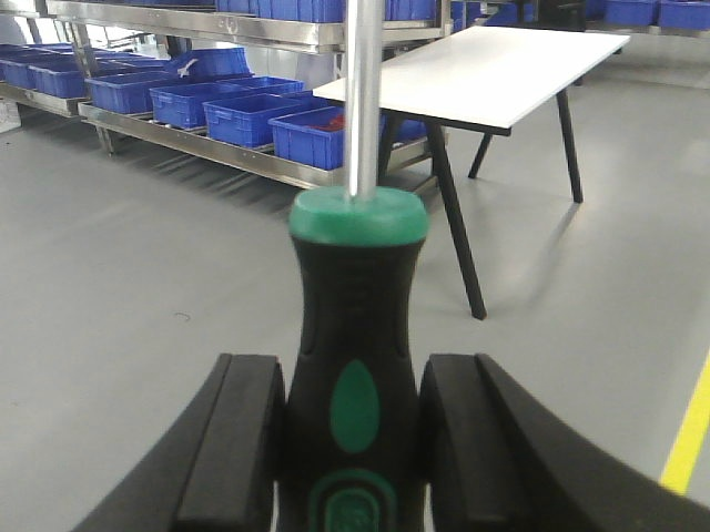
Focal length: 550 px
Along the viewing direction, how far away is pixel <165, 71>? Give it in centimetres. Approx. 332.6 cm
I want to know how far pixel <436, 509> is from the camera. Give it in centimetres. Approx. 10.0 cm
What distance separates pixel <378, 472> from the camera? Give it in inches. Approx. 4.0 in
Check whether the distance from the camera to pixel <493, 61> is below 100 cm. Nope
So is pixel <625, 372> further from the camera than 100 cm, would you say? Yep
